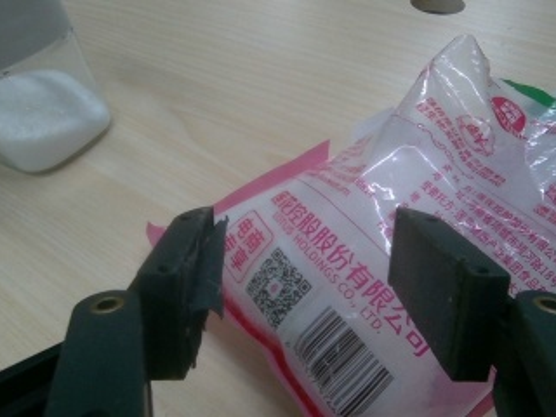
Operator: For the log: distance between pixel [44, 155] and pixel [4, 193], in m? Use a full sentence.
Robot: Taking depth into account, pixel [44, 155] and pixel [4, 193] are 0.034 m apart.
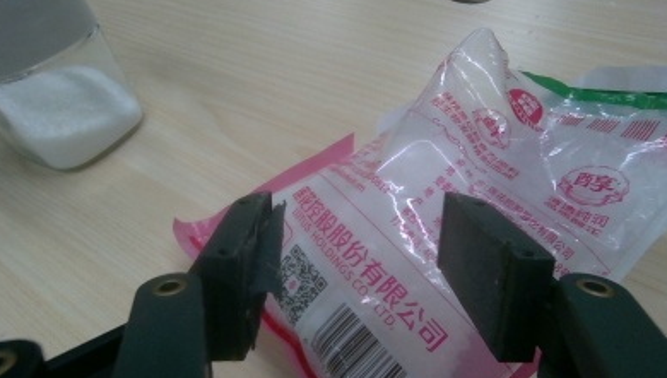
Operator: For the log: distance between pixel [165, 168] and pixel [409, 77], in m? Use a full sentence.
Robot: Taking depth into account, pixel [165, 168] and pixel [409, 77] are 0.183 m apart.
